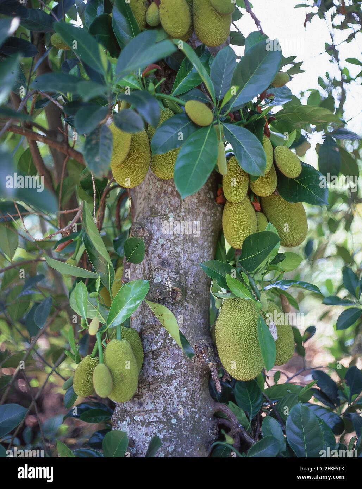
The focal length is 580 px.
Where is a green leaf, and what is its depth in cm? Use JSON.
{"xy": [96, 249], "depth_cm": 186.7}
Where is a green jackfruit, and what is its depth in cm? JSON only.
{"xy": [239, 339], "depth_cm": 191.1}
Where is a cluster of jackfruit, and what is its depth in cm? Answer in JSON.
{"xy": [270, 201], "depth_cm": 219.5}
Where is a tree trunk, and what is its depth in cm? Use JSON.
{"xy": [188, 302], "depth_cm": 201.6}
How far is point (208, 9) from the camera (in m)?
1.974
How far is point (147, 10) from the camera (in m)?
2.016
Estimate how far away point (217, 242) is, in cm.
220.6
